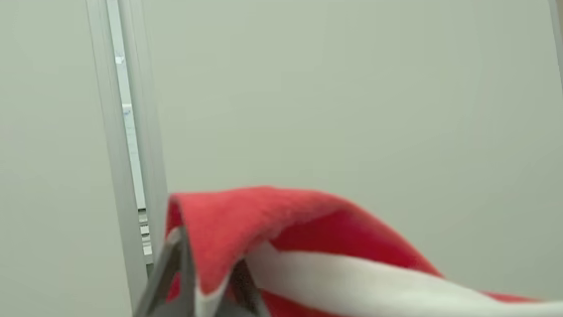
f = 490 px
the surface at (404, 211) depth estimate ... 1.021 metres.
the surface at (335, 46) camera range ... 1.017 metres.
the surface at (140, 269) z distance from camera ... 0.724 metres.
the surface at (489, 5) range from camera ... 1.262 metres.
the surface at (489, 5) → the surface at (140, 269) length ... 1.012 metres.
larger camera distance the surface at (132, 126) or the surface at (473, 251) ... The surface at (473, 251).
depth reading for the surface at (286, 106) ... 0.934 metres.
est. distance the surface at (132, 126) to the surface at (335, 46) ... 0.451 metres.
